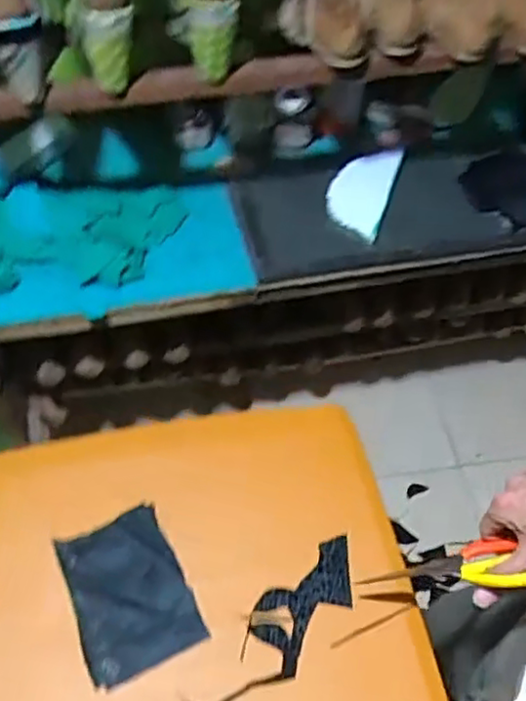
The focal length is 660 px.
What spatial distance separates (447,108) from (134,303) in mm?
727

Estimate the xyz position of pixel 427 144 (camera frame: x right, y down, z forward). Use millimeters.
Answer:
(327, -386, 1426)

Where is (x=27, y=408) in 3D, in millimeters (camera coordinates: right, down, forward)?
(-483, 128, 1353)

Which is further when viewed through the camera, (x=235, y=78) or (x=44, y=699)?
(x=235, y=78)

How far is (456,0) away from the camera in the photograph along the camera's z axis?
1050mm

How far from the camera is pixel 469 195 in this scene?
1214 mm

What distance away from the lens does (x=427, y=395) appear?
1.775 m

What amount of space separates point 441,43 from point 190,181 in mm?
472

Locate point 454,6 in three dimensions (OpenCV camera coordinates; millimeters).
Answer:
(268, -463, 1052)

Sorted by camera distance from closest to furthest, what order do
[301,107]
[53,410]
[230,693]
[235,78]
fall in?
1. [230,693]
2. [235,78]
3. [301,107]
4. [53,410]

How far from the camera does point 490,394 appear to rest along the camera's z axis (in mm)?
1798

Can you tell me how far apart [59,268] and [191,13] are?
0.408 meters

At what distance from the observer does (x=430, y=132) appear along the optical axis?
4.613ft

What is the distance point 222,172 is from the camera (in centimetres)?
129.0

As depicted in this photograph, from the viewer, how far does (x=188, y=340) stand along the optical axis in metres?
1.308

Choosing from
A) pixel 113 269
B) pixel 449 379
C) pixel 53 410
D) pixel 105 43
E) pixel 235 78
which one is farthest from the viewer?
pixel 449 379

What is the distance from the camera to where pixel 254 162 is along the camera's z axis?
1.294 metres

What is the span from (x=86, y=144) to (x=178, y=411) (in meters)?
0.685

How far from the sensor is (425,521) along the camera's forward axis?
1519 millimetres

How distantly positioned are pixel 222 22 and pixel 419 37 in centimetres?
30.4

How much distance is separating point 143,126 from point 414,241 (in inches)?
20.41

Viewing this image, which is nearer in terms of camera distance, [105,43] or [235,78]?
[105,43]

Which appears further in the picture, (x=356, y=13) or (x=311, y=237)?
(x=311, y=237)
